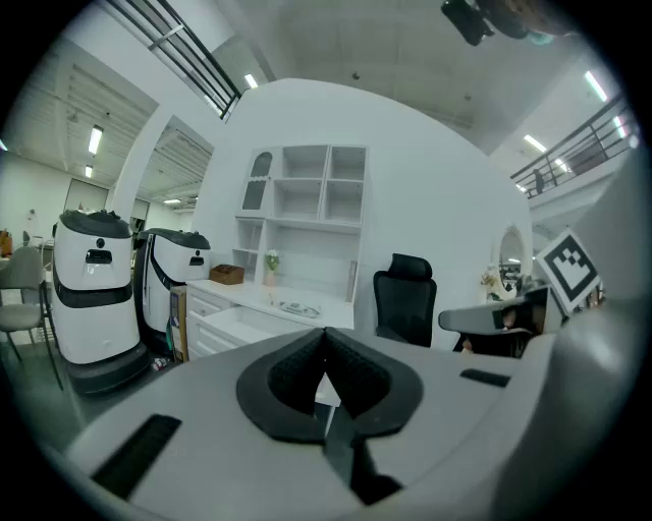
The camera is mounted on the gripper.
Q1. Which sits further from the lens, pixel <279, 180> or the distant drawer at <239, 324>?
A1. pixel <279, 180>

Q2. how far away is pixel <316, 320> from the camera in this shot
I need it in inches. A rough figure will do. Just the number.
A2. 25

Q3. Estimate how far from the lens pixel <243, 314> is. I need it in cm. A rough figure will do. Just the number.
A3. 73

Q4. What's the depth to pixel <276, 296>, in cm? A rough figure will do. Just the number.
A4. 70

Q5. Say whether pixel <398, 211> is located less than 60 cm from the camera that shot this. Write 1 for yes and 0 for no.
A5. 0

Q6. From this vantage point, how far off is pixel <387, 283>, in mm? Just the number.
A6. 996

